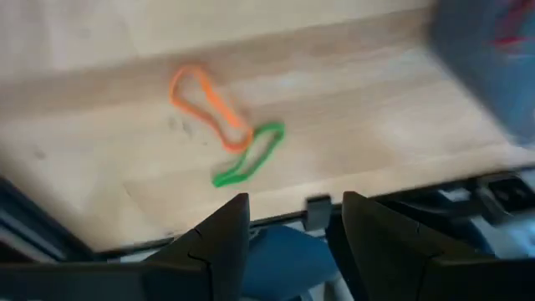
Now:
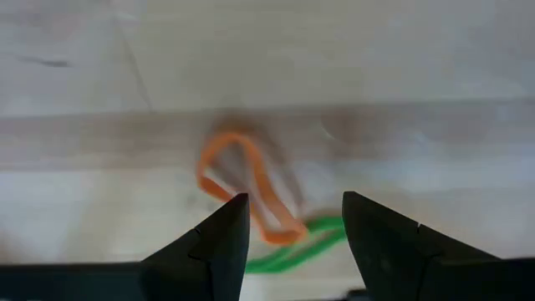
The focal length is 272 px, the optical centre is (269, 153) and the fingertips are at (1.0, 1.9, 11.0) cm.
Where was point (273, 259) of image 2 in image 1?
[238, 166]
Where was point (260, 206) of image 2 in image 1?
[217, 119]
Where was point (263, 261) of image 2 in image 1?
[230, 169]
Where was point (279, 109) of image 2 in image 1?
[215, 44]
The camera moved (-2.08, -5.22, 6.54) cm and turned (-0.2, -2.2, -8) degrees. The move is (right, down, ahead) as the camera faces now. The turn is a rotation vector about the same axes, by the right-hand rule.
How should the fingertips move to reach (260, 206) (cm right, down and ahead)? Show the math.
In image 1: (217, 119)
Lens distortion: small
With the camera's turn undone = (217, 119) rotated by (0.2, 2.2, 8) degrees = (233, 112)
Disparity in y = 112 - 206 = -94 px
Pixels from centre = 112 - 153 = -41 px
Depth = (focal length * move down - pixels from centre * move ahead) / disparity = (272 * (-5.22) - (-41) * 6.54) / (-94) = (-1419.84 - (-268.14)) / (-94) = -1151.7 / (-94) = 12.3 cm
Right of the camera = (x - centre x) * depth / focal length = (260 - 269) * 12.3 / 272 = -0.4 cm
Down from the camera = (y - centre y) * depth / focal length = (206 - 153) * 12.3 / 272 = 2.4 cm
From the fingertips = (right, down, depth) - fingertips = (-0.4, 2.4, 12.3) - (1.0, 1.9, 11.0) = (-1.4, 0.5, 1.3) cm
Between the fingers? maybe
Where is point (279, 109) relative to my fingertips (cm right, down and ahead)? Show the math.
In image 1: (215, 44)
Lens distortion: small
With the camera's turn undone = (215, 44) rotated by (0.2, 2.2, 8) degrees = (241, 38)
Disparity in y = 38 - 109 = -71 px
Pixels from centre = 38 - 153 = -115 px
Depth = (focal length * move down - pixels from centre * move ahead) / disparity = (272 * (-5.22) - (-115) * 6.54) / (-71) = (-1419.84 - (-752.1)) / (-71) = -667.74 / (-71) = 9.4 cm
Right of the camera = (x - centre x) * depth / focal length = (279 - 269) * 9.4 / 272 = 0.3 cm
Down from the camera = (y - centre y) * depth / focal length = (109 - 153) * 9.4 / 272 = -1.5 cm
From the fingertips = (right, down, depth) - fingertips = (0.3, -1.5, 9.4) - (1.0, 1.9, 11.0) = (-0.7, -3.4, -1.6) cm
Between the fingers? no
